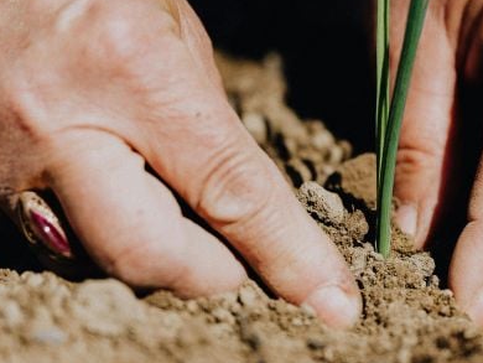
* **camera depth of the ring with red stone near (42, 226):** 37cm
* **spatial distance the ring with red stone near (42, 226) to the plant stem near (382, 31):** 11cm
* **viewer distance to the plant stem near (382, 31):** 38cm
